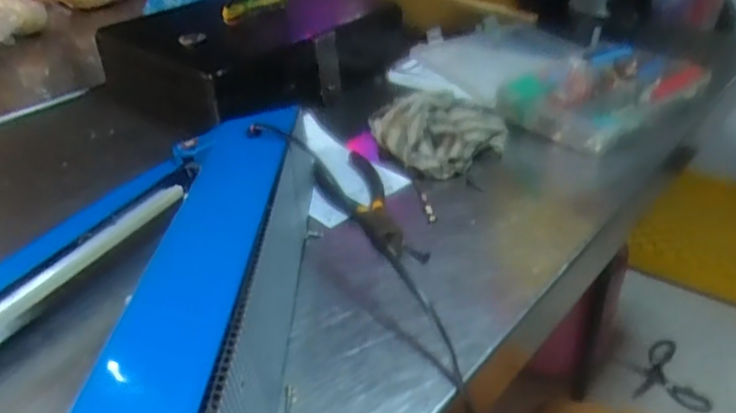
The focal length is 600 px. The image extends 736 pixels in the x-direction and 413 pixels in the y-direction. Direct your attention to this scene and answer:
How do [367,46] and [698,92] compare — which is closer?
[698,92]

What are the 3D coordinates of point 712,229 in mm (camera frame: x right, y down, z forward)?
(912, 60, 1582)

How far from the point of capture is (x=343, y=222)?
471 mm

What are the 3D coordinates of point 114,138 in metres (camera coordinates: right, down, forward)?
(-0.266, -0.071, 0.627)

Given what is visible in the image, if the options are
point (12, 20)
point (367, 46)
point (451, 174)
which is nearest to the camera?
point (451, 174)

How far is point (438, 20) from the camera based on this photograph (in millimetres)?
1130

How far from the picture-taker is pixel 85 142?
0.611 meters

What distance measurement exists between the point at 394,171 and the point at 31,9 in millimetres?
679

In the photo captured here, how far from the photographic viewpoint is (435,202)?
49.4 cm

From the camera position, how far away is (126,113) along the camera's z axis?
25.34 inches

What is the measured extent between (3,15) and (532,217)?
796mm

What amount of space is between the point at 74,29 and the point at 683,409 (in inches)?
52.82

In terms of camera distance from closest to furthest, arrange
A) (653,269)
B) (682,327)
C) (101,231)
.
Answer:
(101,231)
(682,327)
(653,269)

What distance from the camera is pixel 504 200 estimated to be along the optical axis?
50.3 cm

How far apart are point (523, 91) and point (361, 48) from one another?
8.68 inches

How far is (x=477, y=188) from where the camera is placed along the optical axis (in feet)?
1.693

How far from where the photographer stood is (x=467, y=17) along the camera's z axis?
108.8 cm

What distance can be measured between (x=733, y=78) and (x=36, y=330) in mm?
738

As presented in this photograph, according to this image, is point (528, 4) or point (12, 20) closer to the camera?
point (12, 20)

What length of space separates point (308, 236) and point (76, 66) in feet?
2.796

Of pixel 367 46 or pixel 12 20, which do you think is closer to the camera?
pixel 367 46

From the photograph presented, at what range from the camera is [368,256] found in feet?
1.431

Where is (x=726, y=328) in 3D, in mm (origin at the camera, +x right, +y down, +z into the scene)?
(801, 272, 1335)
